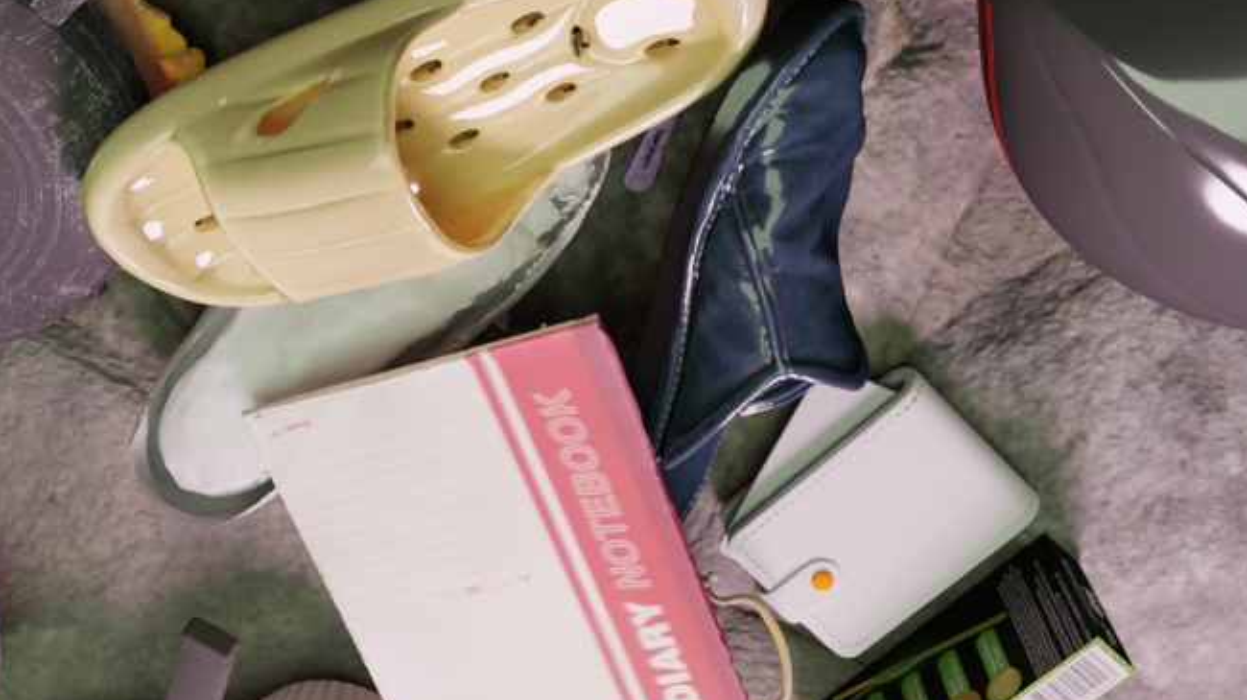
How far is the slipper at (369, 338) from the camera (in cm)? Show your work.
Opposite edges: (159, 499), (606, 153)
Actual span across the view ≈ 23.5 cm
Span in pixels = √((606 - 159)² + (499 - 153)²) = 565 px
Focal length ≈ 1760 px
Distance from the camera = focal length · actual span / span in pixels = 1760 · 23.5 / 565 = 73.2 cm
